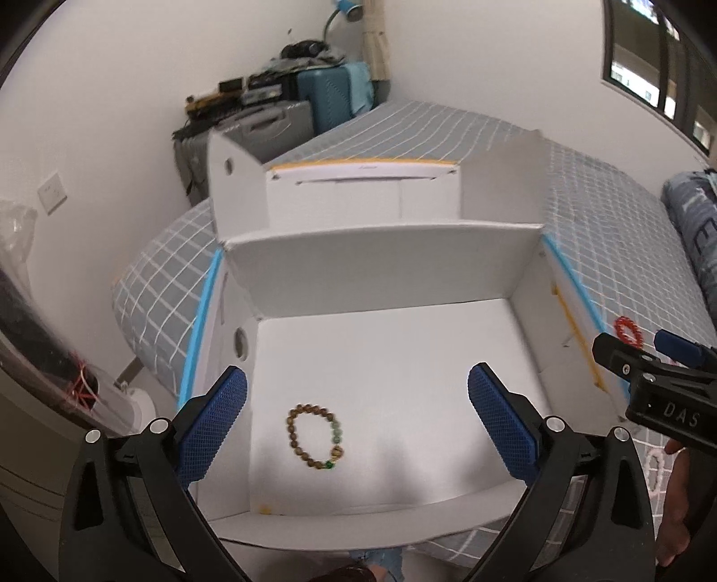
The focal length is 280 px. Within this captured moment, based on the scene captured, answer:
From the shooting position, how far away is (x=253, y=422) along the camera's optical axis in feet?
0.791

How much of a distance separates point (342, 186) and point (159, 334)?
1.206 ft

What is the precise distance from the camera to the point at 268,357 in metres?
0.287

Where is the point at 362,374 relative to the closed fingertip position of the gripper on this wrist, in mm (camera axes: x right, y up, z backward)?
(7, -47, -145)

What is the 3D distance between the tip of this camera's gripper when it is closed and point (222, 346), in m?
0.136

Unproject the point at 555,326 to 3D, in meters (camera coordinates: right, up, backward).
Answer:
(0.211, -0.035, -0.237)

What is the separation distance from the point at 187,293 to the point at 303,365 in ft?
0.706

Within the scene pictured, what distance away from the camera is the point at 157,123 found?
570 mm

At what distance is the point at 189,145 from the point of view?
59.4cm

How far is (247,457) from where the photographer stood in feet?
0.693

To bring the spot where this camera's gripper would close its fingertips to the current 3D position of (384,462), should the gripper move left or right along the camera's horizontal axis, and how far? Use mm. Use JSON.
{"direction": "right", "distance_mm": 26}

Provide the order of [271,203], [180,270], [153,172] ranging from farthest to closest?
[153,172], [271,203], [180,270]

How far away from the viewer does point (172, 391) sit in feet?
0.984

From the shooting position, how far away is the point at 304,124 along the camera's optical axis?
819mm

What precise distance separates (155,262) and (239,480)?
393mm

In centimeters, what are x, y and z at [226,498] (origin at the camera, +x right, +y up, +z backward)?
(-10.2, -16.0, -15.4)

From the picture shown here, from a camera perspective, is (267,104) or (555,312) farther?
(267,104)

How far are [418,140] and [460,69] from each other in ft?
1.730

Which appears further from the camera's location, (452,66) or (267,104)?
(452,66)

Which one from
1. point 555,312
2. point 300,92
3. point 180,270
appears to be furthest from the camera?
point 300,92

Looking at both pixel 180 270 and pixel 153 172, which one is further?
pixel 153 172

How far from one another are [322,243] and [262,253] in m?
0.057

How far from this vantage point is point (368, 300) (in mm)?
310

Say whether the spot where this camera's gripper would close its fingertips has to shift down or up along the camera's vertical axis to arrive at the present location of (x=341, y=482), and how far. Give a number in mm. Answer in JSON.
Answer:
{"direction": "down", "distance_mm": 135}

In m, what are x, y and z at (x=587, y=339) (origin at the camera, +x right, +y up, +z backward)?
(0.213, -0.042, -0.186)

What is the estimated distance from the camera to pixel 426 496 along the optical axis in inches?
7.64

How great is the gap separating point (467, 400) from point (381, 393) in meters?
0.090
